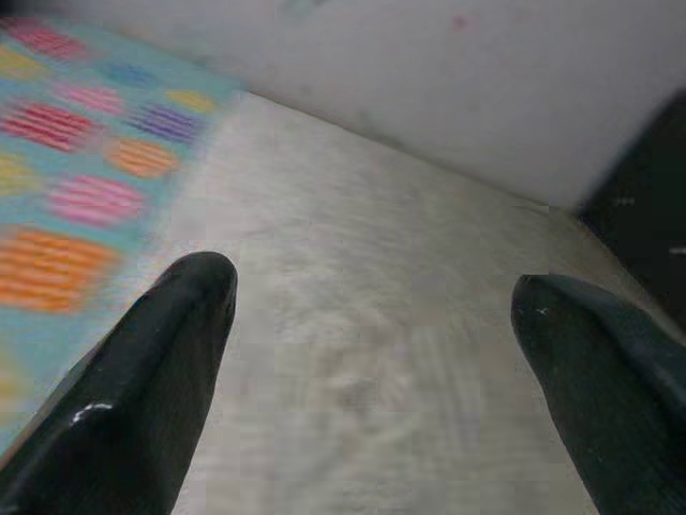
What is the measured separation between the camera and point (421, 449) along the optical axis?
0.550 m

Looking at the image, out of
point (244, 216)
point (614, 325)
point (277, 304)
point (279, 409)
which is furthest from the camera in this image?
point (244, 216)

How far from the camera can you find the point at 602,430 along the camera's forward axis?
2.80 inches

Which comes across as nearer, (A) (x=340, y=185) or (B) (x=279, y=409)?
(B) (x=279, y=409)

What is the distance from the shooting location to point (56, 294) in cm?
51.7

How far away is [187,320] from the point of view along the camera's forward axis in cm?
7.4

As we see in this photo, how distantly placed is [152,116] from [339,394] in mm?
719

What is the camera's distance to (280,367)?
1.841 ft

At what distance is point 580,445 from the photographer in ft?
0.254

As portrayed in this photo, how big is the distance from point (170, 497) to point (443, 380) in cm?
62.5

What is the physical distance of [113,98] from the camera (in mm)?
911

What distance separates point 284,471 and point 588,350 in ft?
1.485

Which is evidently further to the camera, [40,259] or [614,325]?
[40,259]

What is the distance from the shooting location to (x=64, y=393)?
59 mm

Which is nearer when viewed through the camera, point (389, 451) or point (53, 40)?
point (389, 451)

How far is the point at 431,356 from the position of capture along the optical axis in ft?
2.263

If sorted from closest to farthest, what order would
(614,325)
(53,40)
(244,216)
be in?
(614,325)
(244,216)
(53,40)

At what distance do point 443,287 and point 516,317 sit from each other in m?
0.774

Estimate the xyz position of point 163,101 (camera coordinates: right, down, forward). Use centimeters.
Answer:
(-42.6, -36.2, 98.8)

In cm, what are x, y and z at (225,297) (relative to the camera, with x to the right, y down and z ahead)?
(-2.7, 0.8, 9.3)

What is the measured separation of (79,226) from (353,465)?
1.610 ft

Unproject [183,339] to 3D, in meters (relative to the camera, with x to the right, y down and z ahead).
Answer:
(-0.027, 0.013, 0.072)

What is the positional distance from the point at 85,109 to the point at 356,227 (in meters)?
0.576
